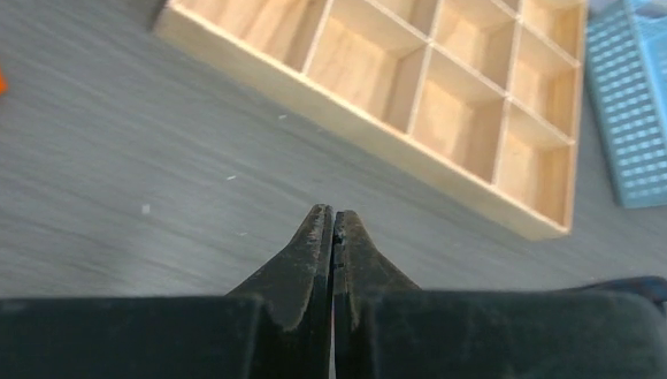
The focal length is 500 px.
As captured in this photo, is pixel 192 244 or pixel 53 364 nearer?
pixel 53 364

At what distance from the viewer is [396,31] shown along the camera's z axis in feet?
1.54

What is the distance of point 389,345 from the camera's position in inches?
1.33

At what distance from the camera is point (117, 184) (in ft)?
1.15

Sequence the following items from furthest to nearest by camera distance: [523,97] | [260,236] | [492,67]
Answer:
[523,97] → [492,67] → [260,236]

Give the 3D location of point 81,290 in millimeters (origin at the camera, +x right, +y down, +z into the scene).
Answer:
(-165, 66, 328)

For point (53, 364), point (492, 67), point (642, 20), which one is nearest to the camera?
point (53, 364)

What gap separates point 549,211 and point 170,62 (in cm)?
41.5

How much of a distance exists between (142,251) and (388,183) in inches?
8.93

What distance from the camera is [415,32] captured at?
462 millimetres

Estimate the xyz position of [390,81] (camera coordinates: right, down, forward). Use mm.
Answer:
(57, -109, 495)

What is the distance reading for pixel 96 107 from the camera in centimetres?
35.3

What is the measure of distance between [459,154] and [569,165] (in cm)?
13.2

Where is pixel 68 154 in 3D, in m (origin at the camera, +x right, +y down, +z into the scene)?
(-0.181, -0.024, 0.338)

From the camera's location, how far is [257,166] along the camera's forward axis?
1.337 feet

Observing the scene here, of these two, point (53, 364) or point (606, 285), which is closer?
point (53, 364)

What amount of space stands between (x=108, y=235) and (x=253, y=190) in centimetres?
11.2

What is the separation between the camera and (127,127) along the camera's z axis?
0.36 metres

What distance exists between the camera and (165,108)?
0.38 m

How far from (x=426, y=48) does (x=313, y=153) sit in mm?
151

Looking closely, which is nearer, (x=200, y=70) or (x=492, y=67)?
(x=200, y=70)

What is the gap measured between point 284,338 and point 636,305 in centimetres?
2.8

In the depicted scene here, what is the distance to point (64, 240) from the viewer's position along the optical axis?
32.9 cm
